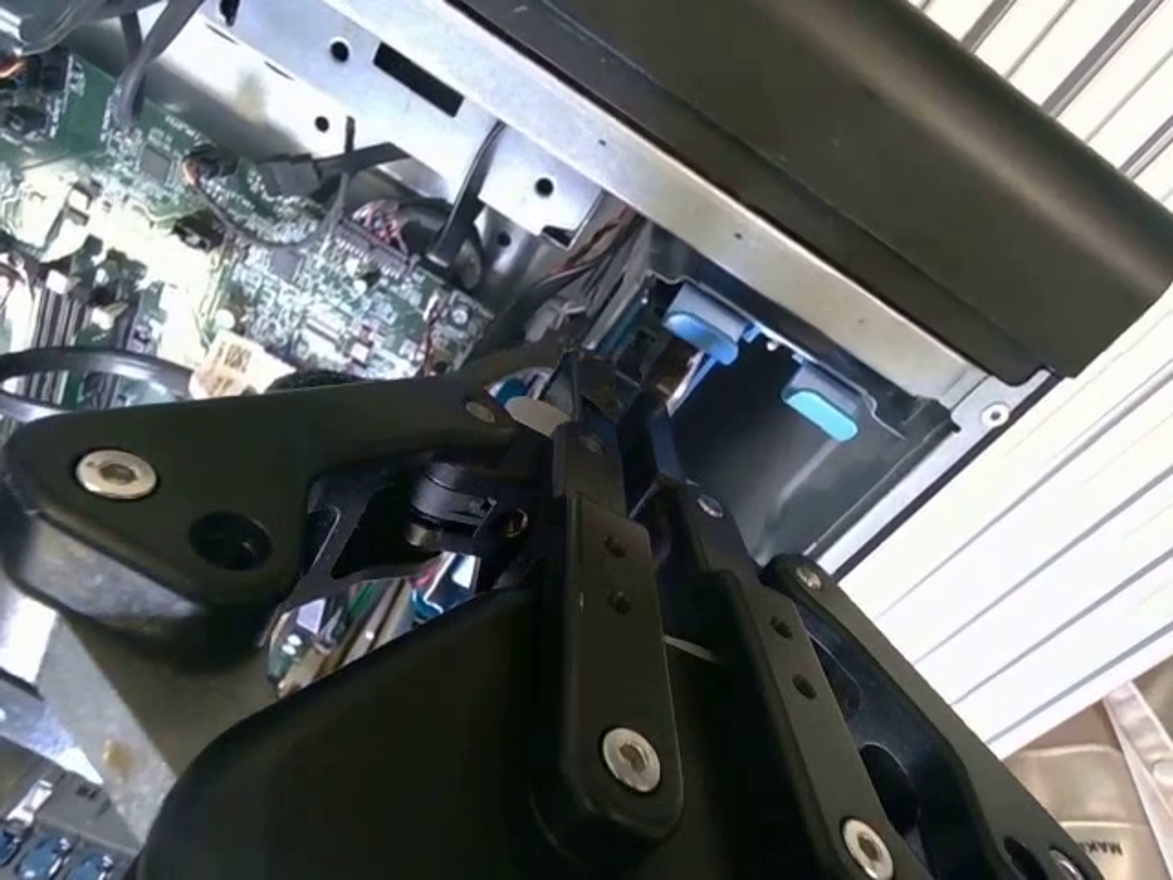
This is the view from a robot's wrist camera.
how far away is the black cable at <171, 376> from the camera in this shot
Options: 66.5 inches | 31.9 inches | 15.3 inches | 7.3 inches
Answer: 7.3 inches
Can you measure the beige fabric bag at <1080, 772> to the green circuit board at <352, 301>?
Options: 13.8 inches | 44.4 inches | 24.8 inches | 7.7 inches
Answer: 24.8 inches
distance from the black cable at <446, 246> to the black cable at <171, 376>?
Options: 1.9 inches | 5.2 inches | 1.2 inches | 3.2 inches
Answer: 3.2 inches
